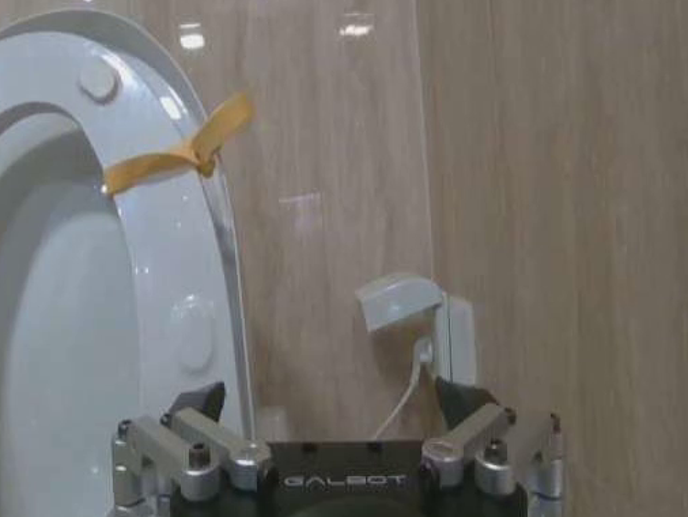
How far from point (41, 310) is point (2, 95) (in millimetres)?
161

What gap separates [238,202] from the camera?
718 mm

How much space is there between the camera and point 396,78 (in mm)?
749

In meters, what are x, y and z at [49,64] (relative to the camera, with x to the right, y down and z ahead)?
(-0.282, -0.139, 0.400)

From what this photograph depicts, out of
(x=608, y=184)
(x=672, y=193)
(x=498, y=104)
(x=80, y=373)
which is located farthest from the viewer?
(x=498, y=104)

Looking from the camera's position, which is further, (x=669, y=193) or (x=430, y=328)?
(x=430, y=328)

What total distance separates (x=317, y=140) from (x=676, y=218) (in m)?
0.523

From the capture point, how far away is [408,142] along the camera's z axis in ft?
2.445

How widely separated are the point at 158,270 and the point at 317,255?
1.249ft

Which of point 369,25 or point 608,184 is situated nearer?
point 608,184

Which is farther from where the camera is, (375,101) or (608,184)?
(375,101)

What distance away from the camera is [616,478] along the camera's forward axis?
37.3 centimetres

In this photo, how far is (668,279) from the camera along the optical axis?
1.020 ft

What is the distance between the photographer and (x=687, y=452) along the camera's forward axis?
30.5 centimetres

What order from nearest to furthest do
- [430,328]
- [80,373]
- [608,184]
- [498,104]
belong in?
1. [608,184]
2. [80,373]
3. [498,104]
4. [430,328]

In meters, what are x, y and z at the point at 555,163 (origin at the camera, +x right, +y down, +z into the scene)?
(0.199, -0.067, 0.425)

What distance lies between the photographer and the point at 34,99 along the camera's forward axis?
1.289 feet

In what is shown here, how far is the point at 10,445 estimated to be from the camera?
41.4 centimetres

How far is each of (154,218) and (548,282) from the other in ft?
1.242

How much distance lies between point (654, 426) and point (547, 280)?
0.144 meters

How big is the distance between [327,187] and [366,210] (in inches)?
2.82

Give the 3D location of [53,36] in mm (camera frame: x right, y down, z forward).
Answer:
(-282, -162, 406)

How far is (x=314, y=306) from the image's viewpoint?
72.4 centimetres
